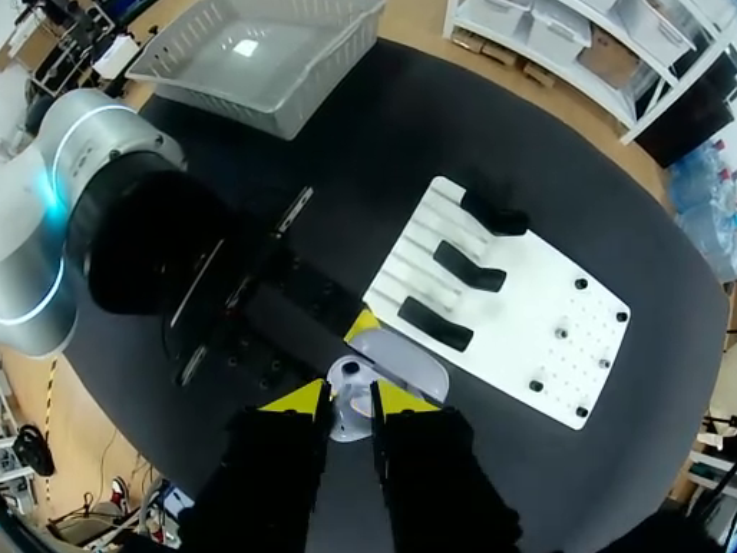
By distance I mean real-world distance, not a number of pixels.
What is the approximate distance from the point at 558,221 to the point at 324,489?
392 mm

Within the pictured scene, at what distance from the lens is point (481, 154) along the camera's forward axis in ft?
1.01

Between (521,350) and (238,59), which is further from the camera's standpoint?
(238,59)

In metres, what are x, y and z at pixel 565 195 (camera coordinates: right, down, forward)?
(0.236, -0.096, 0.298)

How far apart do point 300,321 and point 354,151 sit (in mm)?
191

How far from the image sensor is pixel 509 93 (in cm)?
32.3

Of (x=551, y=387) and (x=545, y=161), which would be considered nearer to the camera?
(x=551, y=387)

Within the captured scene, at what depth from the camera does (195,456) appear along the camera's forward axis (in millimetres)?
269

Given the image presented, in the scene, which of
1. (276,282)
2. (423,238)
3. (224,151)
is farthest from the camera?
(224,151)

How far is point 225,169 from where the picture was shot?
1.041ft

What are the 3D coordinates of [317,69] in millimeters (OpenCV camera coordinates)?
(-52, -216, 259)

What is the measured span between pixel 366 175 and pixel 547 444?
1.187 ft

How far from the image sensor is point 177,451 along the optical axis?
26.9cm

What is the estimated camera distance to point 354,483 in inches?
10.34

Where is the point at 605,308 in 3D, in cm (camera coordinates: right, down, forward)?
(27.5, 3.8, 27.0)

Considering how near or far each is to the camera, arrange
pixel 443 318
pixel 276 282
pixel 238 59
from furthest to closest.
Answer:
pixel 238 59, pixel 443 318, pixel 276 282

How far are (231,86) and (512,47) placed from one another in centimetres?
145.3

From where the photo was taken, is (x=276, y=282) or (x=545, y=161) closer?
(x=276, y=282)

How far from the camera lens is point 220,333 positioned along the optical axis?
140 millimetres

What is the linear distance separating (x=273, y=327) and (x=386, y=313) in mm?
112

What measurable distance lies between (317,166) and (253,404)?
262mm

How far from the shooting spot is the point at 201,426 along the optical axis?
0.899 feet

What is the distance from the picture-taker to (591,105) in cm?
113.9
